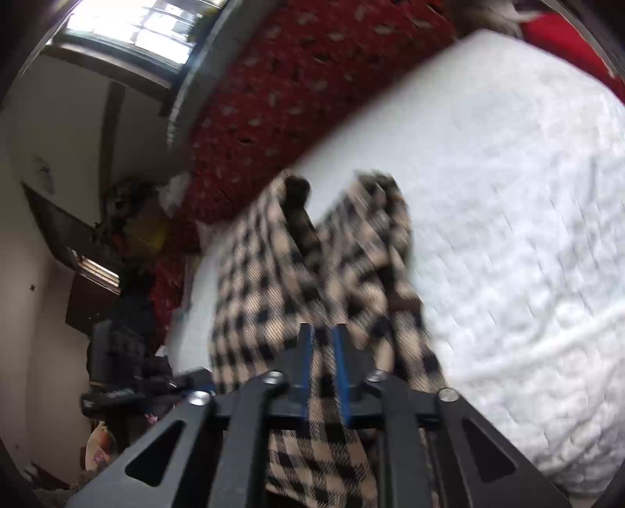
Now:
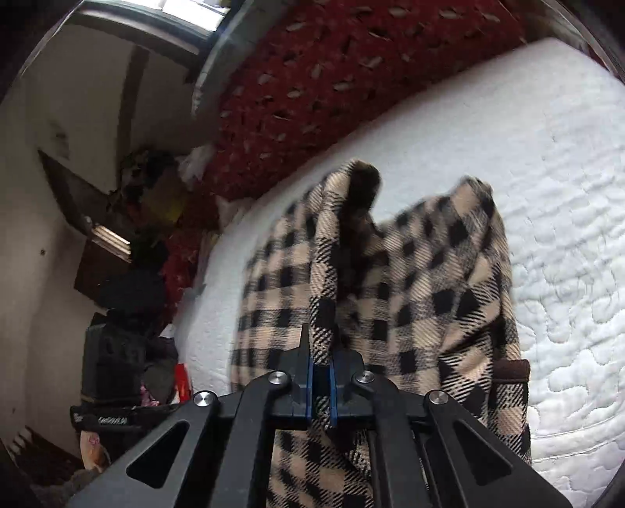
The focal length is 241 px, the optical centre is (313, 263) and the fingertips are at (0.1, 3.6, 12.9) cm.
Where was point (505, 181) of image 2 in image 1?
[411, 169]
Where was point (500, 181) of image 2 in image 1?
[407, 171]
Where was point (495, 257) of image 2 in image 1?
[400, 231]
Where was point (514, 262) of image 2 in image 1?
[417, 232]
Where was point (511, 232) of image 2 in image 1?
[416, 210]
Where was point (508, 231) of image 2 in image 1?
[412, 210]
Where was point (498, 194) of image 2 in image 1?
[404, 181]
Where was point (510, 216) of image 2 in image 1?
[416, 198]
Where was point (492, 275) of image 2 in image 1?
[399, 247]
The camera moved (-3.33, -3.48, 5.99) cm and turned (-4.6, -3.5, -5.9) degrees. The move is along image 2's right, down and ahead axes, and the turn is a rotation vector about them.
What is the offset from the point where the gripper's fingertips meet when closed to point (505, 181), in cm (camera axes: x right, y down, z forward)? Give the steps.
Same point in image 1: (411, 169)
Lens distortion: too large to triangulate
Depth ≈ 13.4 cm
Right of the camera ≈ 14.9 cm
Down from the camera ≈ -6.4 cm
Offset = (right, down, depth) - fingertips = (14.9, -6.4, 13.4) - (0.1, 3.6, 12.9) = (14.8, -10.0, 0.5) cm
Between the fingers? no
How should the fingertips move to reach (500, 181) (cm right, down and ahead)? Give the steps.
Same point in image 1: (407, 171)
Lens distortion: too large to triangulate
Depth ≈ 13.7 cm
Right of the camera ≈ 14.6 cm
Down from the camera ≈ -6.4 cm
Offset = (right, down, depth) - fingertips = (14.6, -6.4, 13.7) - (0.1, 3.6, 12.9) = (14.5, -10.0, 0.8) cm
Between the fingers? no
